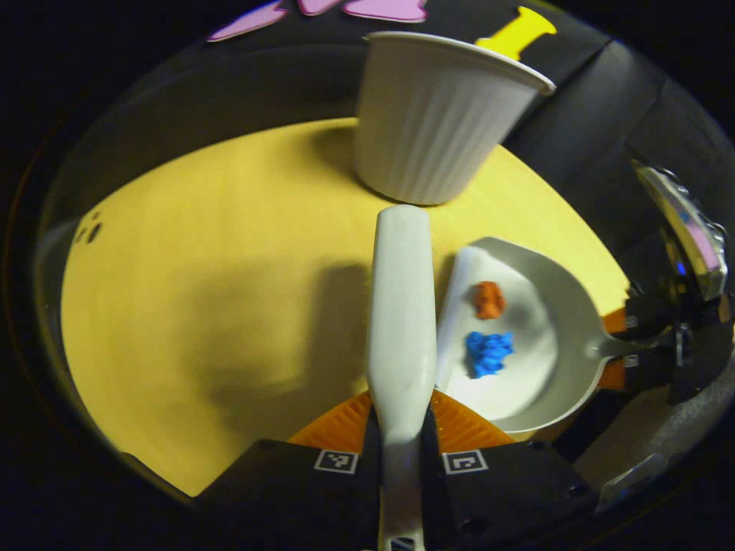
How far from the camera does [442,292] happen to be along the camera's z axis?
26.8 cm

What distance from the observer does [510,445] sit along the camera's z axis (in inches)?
2.35

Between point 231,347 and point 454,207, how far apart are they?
1.185 feet

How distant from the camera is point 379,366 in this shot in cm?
10.9

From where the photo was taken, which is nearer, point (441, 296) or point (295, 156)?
point (441, 296)

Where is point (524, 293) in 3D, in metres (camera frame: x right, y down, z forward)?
(0.198, 0.025, 0.263)

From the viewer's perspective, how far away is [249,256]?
27.1 centimetres

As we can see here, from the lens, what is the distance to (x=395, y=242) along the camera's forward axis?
5.62 inches

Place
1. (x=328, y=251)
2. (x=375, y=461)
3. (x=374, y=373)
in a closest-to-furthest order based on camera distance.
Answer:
(x=375, y=461) < (x=374, y=373) < (x=328, y=251)

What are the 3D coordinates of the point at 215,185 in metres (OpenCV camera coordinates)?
(-0.252, -0.165, 0.319)

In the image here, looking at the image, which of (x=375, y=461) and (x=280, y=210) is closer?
(x=375, y=461)

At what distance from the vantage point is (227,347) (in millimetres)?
218

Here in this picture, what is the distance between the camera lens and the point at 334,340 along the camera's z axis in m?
0.23

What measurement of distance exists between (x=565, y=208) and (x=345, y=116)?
547 millimetres

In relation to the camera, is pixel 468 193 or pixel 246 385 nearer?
pixel 246 385

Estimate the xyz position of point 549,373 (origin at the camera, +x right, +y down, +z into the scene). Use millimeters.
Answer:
(213, 133, 210)

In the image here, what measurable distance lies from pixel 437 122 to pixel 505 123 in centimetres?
7.7

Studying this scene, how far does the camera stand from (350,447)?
0.257ft

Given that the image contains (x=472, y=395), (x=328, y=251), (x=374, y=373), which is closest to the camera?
(x=374, y=373)

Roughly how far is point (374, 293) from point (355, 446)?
8.7cm

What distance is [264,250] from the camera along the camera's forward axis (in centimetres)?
27.6

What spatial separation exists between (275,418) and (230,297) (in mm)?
152

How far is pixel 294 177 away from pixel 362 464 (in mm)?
387
